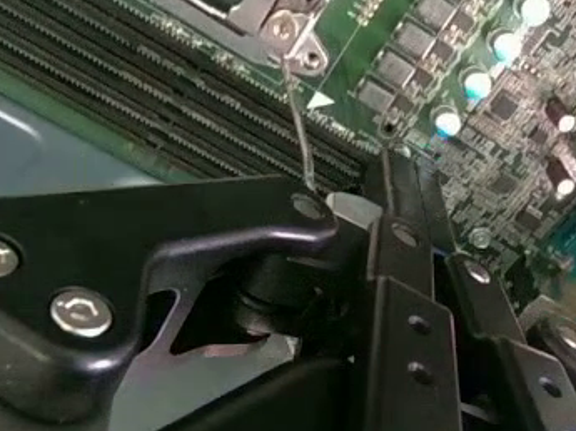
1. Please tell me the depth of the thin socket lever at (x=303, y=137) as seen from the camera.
About 8.3 inches
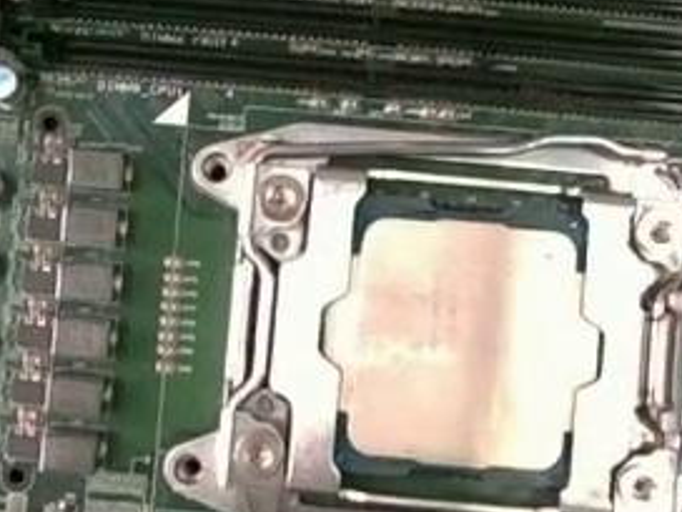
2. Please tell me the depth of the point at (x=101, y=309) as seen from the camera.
About 7.2 inches
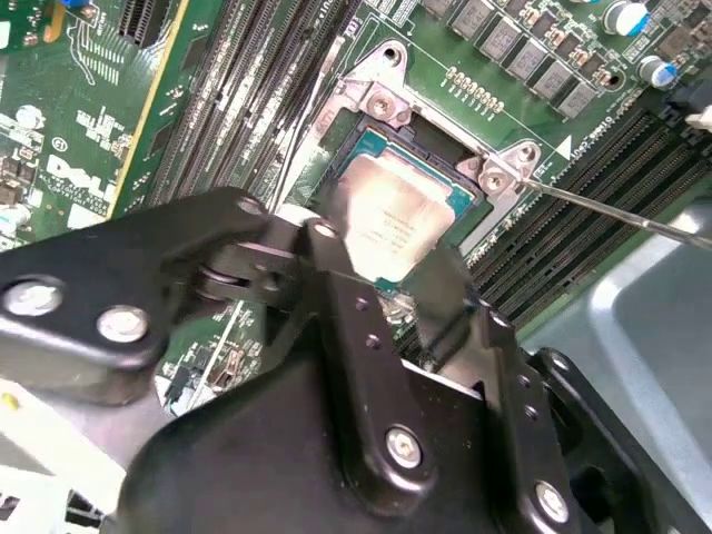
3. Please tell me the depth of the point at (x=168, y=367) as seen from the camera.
About 8.7 inches
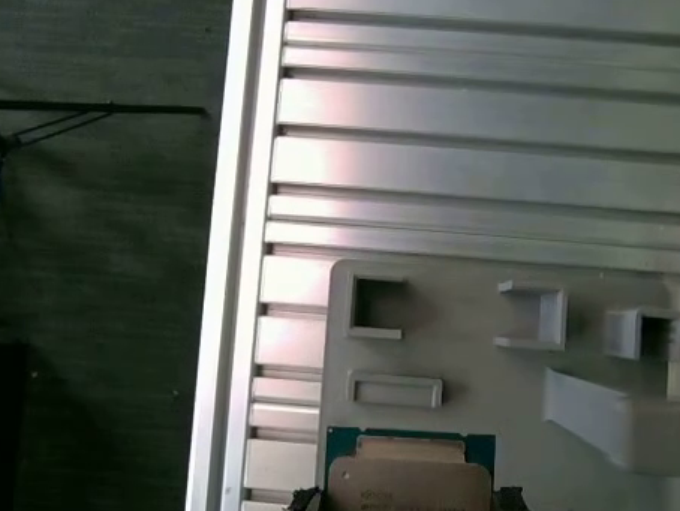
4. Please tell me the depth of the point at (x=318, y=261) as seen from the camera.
About 15.4 inches
